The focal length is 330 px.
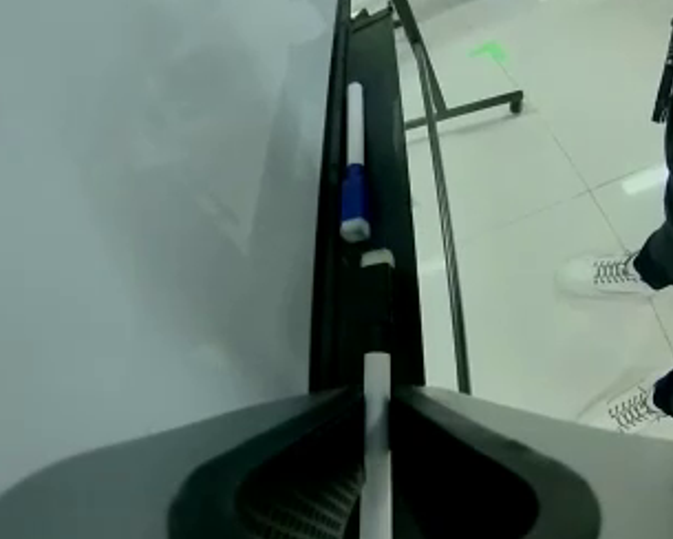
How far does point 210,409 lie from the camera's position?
0.302ft

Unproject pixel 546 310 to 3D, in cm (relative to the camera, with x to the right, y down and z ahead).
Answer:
(57.9, 12.8, 82.2)

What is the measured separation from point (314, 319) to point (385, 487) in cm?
7.3

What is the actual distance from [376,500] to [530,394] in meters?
0.87

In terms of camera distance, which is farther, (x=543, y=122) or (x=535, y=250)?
(x=543, y=122)

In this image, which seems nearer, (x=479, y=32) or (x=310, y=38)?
(x=310, y=38)

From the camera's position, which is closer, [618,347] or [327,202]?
[327,202]

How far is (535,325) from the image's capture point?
2.711ft

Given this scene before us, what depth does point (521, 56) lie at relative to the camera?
3.606 feet

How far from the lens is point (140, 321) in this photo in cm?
7.8

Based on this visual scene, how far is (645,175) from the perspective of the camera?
763 millimetres

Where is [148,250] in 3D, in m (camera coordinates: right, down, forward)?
(-0.049, -0.004, 0.083)

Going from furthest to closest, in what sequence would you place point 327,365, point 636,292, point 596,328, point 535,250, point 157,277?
point 535,250, point 596,328, point 636,292, point 327,365, point 157,277

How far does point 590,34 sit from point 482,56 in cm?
51.6

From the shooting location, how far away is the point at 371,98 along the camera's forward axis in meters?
0.19

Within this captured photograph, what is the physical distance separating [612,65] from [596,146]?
0.46 metres

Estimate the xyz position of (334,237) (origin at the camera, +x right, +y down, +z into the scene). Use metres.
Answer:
(-0.001, -0.016, 0.165)

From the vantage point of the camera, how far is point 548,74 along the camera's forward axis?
40.11 inches

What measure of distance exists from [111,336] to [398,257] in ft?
0.38

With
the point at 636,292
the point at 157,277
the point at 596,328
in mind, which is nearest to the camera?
the point at 157,277

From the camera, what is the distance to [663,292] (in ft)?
2.17

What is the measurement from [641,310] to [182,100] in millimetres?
1063

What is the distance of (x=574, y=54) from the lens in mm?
986
